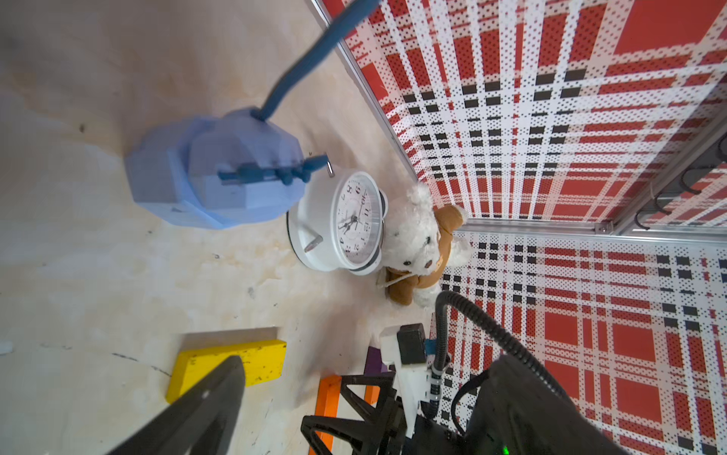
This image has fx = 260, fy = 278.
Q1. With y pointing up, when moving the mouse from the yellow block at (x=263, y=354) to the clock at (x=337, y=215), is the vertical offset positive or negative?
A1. Positive.

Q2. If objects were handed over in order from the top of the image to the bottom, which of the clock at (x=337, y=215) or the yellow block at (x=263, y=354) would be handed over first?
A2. The clock.

